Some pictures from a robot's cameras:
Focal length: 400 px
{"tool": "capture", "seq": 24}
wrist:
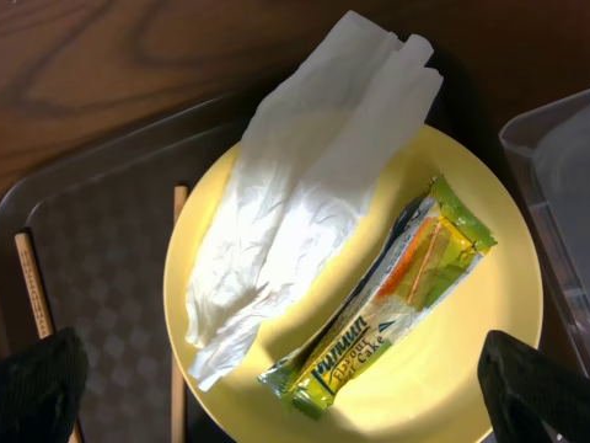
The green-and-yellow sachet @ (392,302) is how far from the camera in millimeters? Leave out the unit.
202
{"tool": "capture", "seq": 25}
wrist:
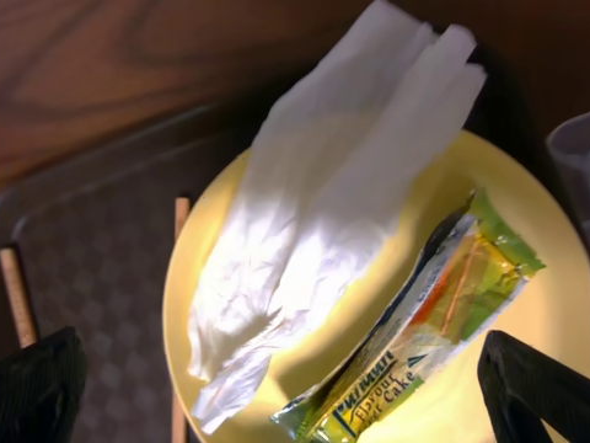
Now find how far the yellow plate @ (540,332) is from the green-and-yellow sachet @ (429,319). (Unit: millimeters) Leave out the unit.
49
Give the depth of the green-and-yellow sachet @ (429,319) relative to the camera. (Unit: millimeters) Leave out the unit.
178
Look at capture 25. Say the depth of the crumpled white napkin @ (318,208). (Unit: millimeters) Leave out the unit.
175
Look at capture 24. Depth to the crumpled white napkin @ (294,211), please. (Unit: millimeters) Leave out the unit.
199
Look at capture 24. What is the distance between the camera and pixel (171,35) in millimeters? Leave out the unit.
245
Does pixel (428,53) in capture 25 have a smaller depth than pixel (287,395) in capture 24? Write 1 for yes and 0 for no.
1
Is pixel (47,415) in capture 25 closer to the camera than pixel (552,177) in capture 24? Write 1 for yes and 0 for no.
1
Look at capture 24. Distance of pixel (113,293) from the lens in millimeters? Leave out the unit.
235
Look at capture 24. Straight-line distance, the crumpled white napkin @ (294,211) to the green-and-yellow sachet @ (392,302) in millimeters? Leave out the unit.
67
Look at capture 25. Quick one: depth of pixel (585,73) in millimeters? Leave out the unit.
188
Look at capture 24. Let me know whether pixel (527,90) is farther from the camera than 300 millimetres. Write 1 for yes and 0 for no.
0
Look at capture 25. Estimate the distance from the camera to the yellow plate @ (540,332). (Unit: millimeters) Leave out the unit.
178
